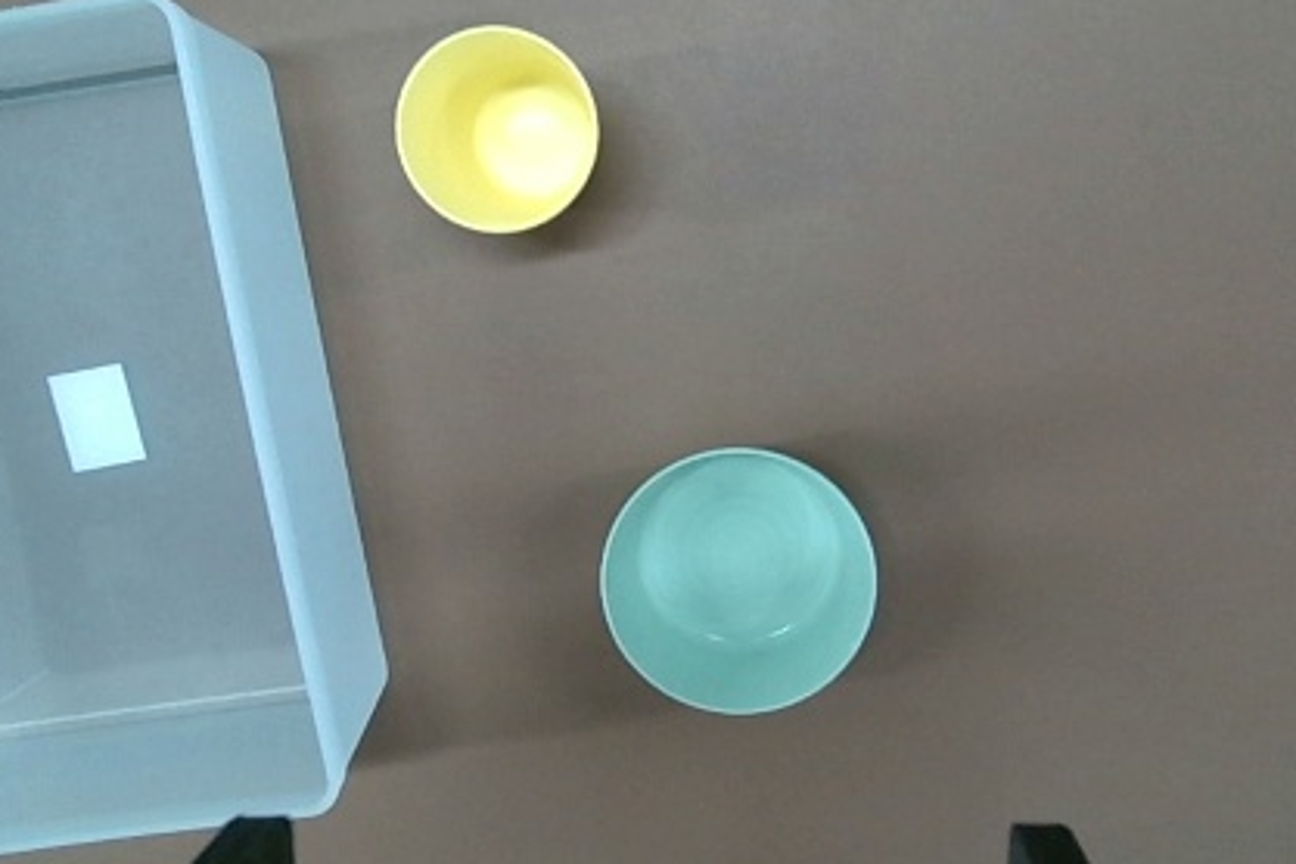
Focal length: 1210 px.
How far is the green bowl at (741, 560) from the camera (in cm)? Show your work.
Physical span: about 12.3 cm
Edges: (601, 581), (874, 581)
Span in pixels = 874 - 601 = 273 px
Distance from the camera = focal length * physical span / span in pixels = 1210 * 12.3 / 273 = 54.5 cm
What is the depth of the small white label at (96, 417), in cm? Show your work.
Physical span: about 4.5 cm
Edges: (84, 370), (108, 463)
Span in pixels = sqrt((108 - 84)^2 + (463 - 370)^2) = 96 px
Distance from the camera = focal length * physical span / span in pixels = 1210 * 4.5 / 96 = 56.7 cm
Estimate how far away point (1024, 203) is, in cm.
53.6
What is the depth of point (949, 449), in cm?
55.5
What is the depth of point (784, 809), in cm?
58.6
